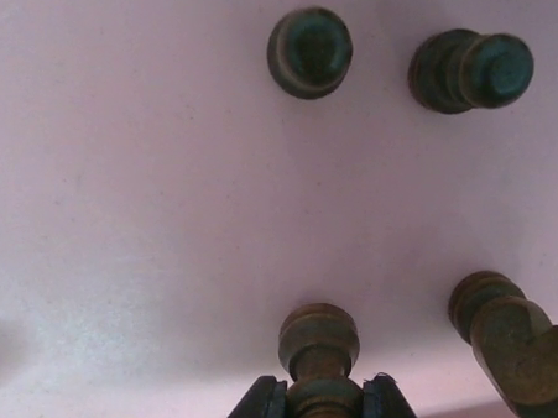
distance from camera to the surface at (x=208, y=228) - 10.3 centimetres
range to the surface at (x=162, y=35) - 9.4 centimetres
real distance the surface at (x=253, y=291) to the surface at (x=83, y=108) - 5.0 centimetres
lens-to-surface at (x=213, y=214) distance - 10.2 centimetres
